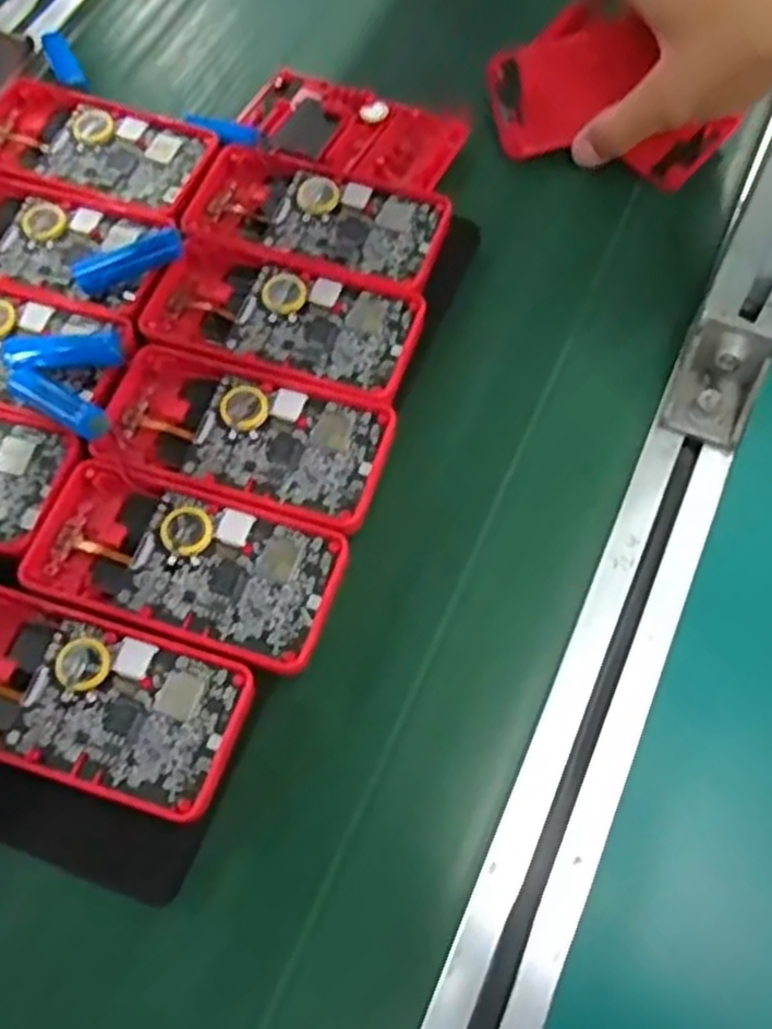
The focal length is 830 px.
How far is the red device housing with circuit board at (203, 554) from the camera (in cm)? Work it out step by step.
Edges: (44, 516), (329, 612)
True span ~ 12.3 cm
Apparent span = sqrt((329 - 44)**2 + (612 - 516)**2) = 301 px
Depth = focal length * true span / apparent span = 830 * 12.3 / 301 = 33.9 cm
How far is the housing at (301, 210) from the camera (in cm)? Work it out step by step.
Edges: (200, 185), (440, 245)
True span ~ 12.4 cm
Apparent span = sqrt((440 - 200)**2 + (245 - 185)**2) = 247 px
Depth = focal length * true span / apparent span = 830 * 12.4 / 247 = 41.7 cm
